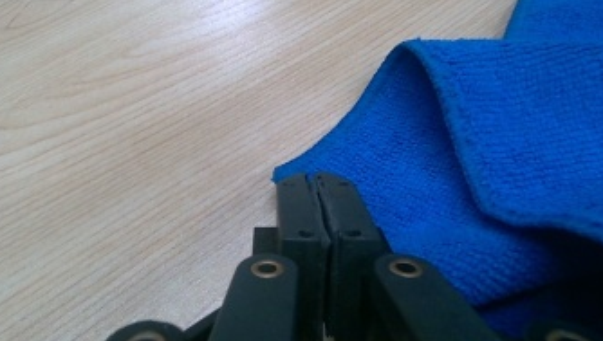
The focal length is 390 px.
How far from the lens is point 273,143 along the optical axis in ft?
0.444

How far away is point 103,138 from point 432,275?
0.380 ft

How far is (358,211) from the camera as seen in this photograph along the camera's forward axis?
0.084 m

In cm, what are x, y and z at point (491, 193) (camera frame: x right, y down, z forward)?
(4.5, 0.6, 9.7)

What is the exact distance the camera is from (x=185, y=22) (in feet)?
0.546

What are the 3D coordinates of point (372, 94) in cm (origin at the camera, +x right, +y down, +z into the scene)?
(2.1, -2.3, 12.1)

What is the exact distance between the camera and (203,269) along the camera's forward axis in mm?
111

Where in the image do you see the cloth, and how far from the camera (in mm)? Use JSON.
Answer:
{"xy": [511, 148], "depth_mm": 101}

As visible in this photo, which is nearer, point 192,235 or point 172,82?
point 192,235

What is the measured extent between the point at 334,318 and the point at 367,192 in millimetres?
39

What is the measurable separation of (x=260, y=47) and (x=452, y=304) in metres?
0.127

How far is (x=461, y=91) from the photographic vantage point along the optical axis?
0.102 meters

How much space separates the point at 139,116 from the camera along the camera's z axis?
139 mm

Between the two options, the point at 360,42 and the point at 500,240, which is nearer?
the point at 500,240

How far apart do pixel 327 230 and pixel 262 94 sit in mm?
79

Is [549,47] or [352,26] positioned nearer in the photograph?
[549,47]

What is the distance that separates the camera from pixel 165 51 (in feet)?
0.513

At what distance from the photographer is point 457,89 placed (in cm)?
10.2
